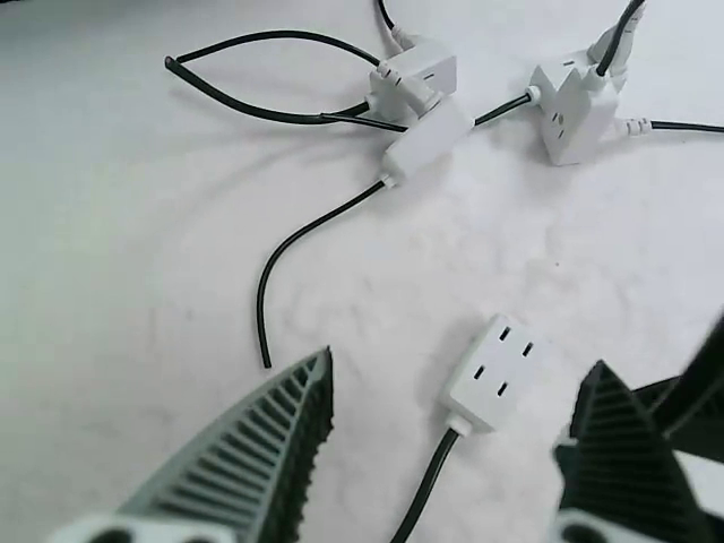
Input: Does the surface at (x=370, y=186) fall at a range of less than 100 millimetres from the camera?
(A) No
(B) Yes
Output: (A) No
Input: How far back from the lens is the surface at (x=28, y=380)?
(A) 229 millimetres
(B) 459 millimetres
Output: (A) 229 millimetres
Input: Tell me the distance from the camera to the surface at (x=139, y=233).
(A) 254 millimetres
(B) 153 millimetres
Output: (A) 254 millimetres
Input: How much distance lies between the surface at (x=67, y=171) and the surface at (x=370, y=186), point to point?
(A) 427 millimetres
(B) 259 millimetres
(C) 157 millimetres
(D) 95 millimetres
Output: (C) 157 millimetres
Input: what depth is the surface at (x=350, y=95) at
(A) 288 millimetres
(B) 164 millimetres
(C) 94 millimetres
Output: (A) 288 millimetres
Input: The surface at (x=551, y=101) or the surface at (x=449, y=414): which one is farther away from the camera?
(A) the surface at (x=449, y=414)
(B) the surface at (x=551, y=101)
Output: (B) the surface at (x=551, y=101)
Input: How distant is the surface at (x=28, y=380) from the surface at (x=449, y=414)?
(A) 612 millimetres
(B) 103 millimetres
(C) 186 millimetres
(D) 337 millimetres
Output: (C) 186 millimetres
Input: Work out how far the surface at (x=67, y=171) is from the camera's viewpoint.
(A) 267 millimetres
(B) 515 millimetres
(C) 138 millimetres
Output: (A) 267 millimetres
